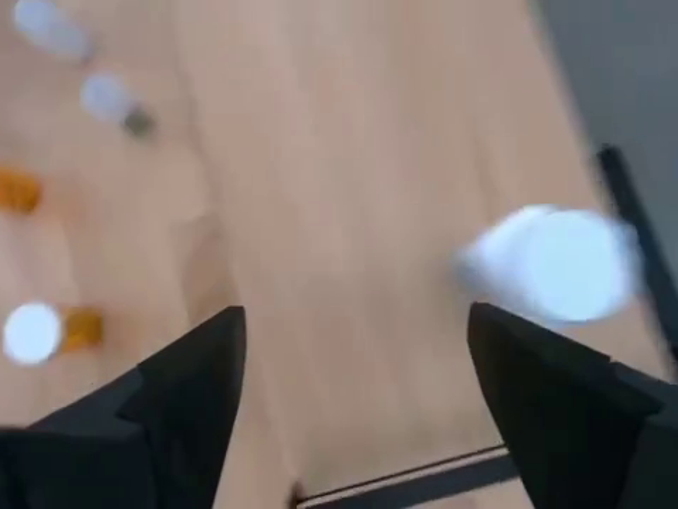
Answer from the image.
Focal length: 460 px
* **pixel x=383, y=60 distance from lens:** 25.4 cm
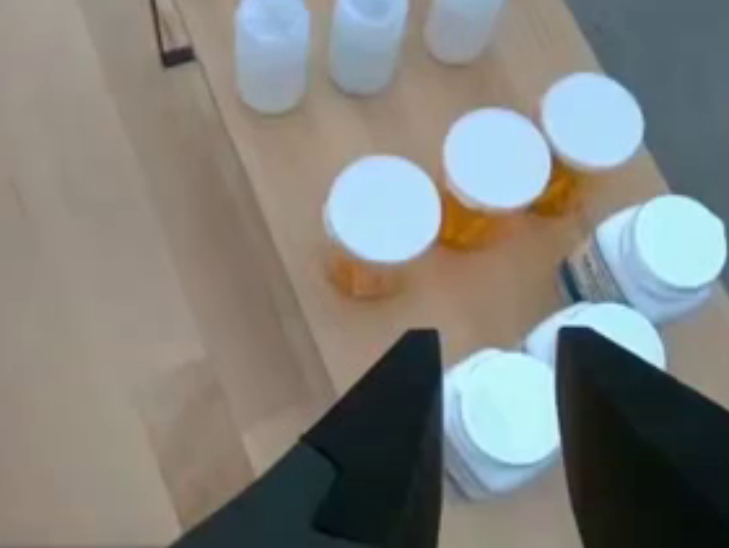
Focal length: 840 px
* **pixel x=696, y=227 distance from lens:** 32.5 cm
